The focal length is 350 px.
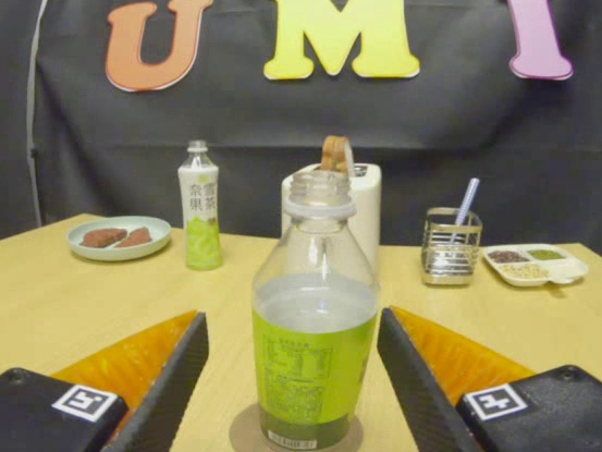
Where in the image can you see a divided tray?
(536, 265)

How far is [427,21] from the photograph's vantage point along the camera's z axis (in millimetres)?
585

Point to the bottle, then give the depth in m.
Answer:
(315, 322), 0.141 m

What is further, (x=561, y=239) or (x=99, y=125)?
(x=99, y=125)

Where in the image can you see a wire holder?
(450, 247)

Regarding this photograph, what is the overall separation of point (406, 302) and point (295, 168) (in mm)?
419

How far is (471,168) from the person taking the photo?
26.16 inches

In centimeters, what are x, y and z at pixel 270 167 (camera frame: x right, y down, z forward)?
(-6.6, -14.4, 74.6)

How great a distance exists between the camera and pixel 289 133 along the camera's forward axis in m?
0.719

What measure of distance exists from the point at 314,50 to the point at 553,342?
2.426ft

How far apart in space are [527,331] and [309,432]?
31.1 cm

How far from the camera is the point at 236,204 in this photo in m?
0.783

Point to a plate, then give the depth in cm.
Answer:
(120, 237), 62.4 cm

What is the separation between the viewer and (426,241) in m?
0.518

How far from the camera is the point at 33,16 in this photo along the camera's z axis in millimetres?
673

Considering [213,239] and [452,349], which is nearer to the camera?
[452,349]

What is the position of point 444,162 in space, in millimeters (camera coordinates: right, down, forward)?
(299, -142, 675)

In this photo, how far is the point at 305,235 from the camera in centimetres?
15.5

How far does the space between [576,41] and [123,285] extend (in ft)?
3.403

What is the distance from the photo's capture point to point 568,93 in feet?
1.757

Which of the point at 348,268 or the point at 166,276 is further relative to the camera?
the point at 166,276

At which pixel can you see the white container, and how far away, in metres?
(342, 207), 0.152 metres
